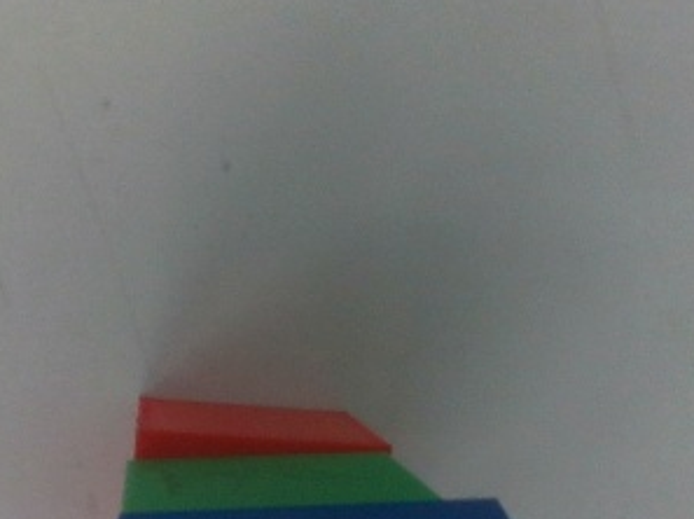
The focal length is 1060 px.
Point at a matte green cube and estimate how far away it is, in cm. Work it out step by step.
Pixel: (286, 480)
Edges: (124, 487), (411, 476)
Size in the image = sqrt((411 - 124)**2 + (487 - 476)**2) = 287 px
Actual size ~ 5.7 cm
Depth = focal length * actual size / size in the image = 1060 * 5.7 / 287 = 21.1 cm
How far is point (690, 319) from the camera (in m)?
0.266
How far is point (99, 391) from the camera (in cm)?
24.5
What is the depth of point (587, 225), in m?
0.260
